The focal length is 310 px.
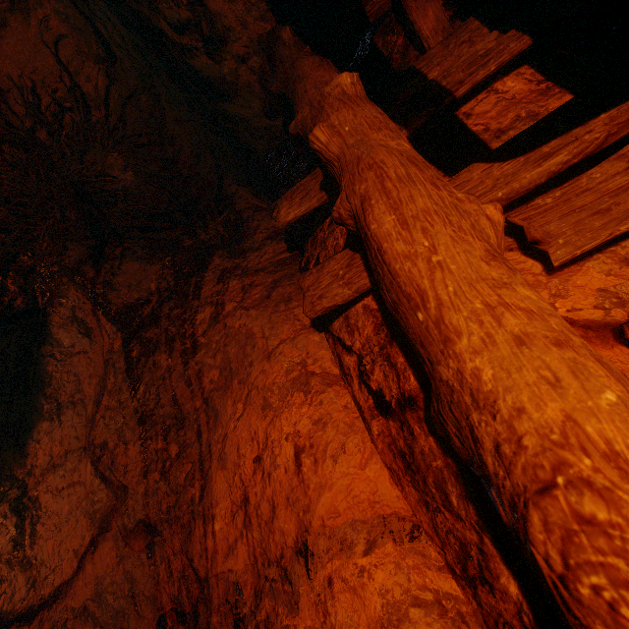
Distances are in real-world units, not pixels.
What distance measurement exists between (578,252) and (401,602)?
3.78ft

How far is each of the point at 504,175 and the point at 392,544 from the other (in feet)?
4.38

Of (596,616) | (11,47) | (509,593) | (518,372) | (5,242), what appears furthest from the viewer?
(5,242)

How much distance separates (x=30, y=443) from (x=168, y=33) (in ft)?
12.0

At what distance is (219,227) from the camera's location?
299 centimetres

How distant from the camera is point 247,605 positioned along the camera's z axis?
1.31 metres

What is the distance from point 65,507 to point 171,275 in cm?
199

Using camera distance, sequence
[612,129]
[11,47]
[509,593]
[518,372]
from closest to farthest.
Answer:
[518,372], [509,593], [612,129], [11,47]

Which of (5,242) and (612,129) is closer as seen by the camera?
(612,129)

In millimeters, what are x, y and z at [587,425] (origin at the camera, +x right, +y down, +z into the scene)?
(413, 167, 476)

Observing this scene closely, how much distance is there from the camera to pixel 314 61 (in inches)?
70.9

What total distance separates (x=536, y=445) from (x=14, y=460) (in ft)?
12.9

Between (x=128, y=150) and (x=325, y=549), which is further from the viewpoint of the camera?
(x=128, y=150)

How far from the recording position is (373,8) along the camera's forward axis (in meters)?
1.98

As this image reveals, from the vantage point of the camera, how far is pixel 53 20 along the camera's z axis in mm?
2123

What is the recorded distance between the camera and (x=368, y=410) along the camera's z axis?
4.22ft

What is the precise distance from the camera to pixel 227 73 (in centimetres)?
256

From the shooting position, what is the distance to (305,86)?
5.65 feet

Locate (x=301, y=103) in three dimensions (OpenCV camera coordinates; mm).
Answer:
(-72, -1146, 1710)

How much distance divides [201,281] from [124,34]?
205cm

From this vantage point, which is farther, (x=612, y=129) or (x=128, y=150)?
(x=128, y=150)

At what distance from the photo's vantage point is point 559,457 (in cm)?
46

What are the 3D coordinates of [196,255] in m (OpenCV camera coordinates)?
(-1.06, -0.53, 2.82)
